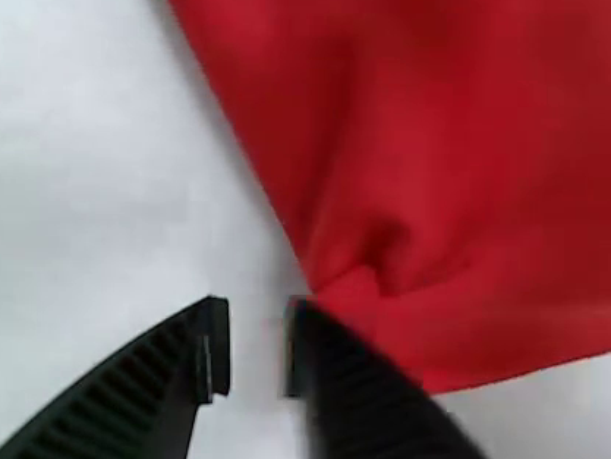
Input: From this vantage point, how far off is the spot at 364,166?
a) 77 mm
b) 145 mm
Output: b) 145 mm
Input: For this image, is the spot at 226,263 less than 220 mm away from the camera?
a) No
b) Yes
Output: b) Yes
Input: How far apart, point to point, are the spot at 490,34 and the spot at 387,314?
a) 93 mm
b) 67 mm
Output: b) 67 mm
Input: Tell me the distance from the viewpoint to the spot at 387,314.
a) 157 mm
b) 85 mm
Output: a) 157 mm
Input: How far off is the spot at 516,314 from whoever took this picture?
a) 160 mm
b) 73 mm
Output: a) 160 mm
